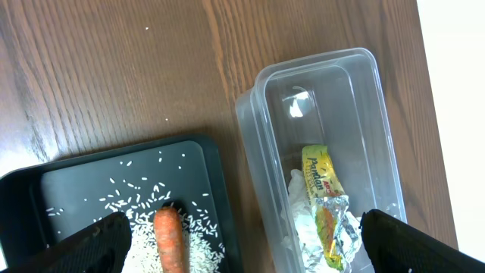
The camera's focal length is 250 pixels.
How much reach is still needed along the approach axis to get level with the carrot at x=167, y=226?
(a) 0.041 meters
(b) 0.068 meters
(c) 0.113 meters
(c)
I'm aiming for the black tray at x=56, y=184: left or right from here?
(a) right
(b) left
(b)
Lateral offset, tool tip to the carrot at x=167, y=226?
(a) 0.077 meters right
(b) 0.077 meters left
(b)
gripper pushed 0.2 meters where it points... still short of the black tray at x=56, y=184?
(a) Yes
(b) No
(b)
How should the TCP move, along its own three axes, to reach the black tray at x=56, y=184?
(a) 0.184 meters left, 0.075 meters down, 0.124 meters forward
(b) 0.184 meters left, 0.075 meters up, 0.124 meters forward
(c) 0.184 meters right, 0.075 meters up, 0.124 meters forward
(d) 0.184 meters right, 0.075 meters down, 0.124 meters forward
(a)
